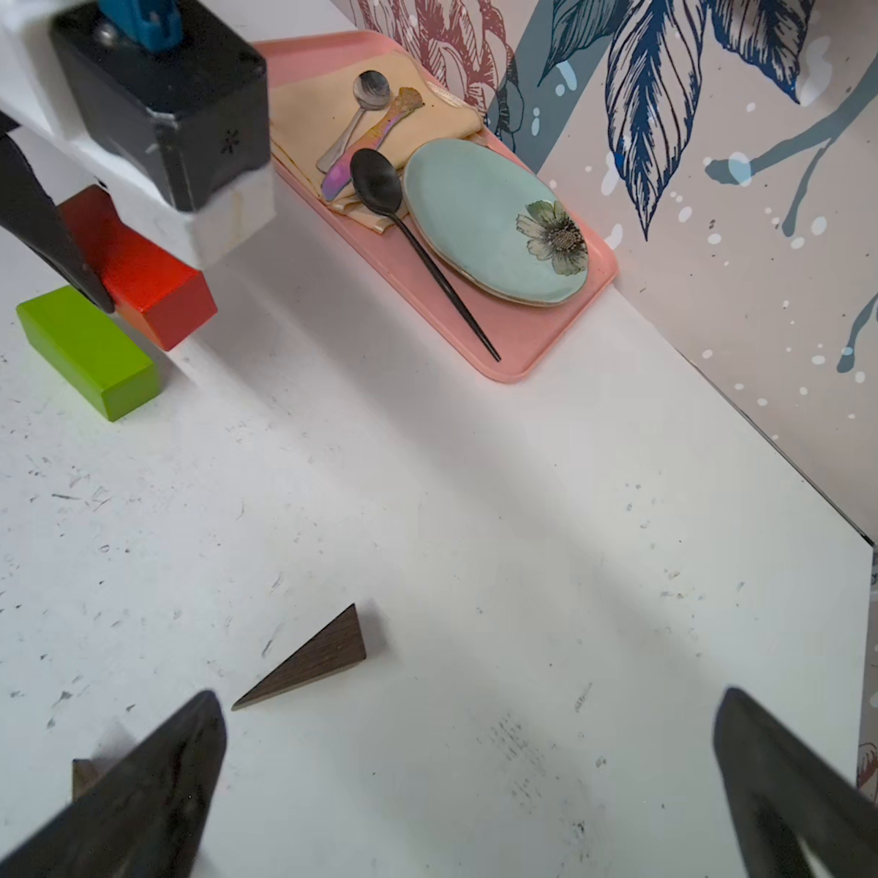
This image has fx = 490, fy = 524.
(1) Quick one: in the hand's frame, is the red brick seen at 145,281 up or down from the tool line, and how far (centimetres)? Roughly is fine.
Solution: up: 5cm
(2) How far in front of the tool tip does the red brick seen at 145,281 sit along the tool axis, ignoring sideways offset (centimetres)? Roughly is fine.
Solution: approximately 14cm
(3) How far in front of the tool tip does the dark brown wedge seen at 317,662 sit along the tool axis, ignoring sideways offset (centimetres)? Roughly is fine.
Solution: approximately 10cm
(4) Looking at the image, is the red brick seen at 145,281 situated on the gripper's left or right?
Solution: left
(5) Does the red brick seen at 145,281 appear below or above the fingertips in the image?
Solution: above
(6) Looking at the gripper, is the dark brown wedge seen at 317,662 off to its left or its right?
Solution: left
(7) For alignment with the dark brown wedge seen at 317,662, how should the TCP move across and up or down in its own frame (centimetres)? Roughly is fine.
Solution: left: 7cm, down: 11cm
